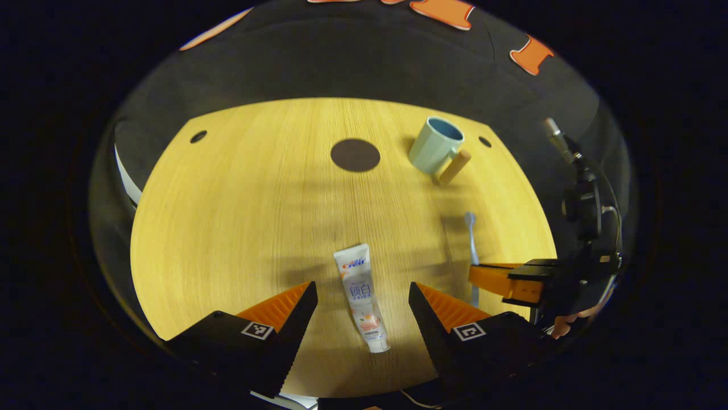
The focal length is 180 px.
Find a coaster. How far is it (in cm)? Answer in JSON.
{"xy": [355, 155], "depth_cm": 34.5}
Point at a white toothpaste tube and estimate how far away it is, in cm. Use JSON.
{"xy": [362, 296], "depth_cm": 20.3}
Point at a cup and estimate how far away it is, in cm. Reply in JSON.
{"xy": [435, 144], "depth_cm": 28.9}
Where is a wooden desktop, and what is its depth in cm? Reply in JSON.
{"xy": [227, 216], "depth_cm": 24.1}
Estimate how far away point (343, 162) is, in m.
0.331
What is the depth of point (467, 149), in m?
0.438
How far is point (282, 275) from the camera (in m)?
0.219
